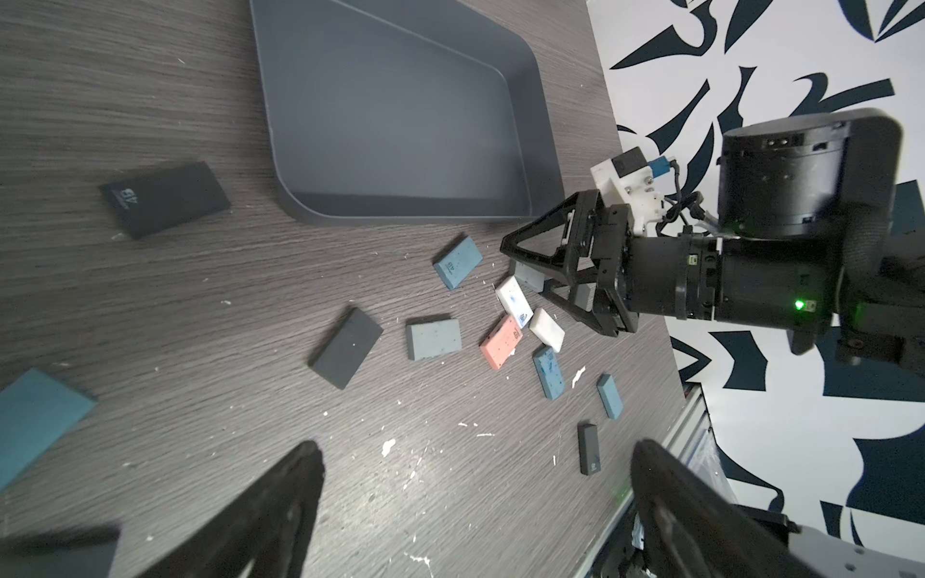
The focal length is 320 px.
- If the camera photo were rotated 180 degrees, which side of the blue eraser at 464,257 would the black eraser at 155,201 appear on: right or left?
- right
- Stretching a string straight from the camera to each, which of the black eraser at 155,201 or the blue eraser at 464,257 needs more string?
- the blue eraser
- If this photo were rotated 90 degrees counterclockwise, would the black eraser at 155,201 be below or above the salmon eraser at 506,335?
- below
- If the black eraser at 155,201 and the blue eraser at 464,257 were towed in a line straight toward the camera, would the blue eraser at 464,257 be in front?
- no
